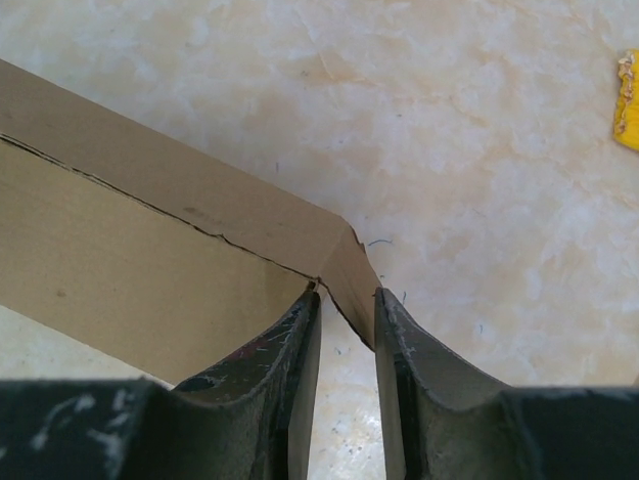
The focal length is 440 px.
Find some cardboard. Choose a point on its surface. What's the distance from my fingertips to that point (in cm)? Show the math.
Where the fingertips would meet: pixel (347, 298), depth ~ 14.9 cm
Cardboard: pixel (98, 226), depth ~ 16.4 cm
Forward = object depth - fingertip depth = 16.4 - 14.9 = 1.5 cm
Right of the fingertips ~ -9.4 cm
Down from the fingertips ~ -2.4 cm
Distance = sqrt(forward**2 + right**2 + down**2) = sqrt(1.5**2 + (-9.4)**2 + (-2.4)**2) = 9.8 cm
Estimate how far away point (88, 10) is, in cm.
36.6
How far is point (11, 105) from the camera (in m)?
0.160
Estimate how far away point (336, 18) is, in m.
0.377
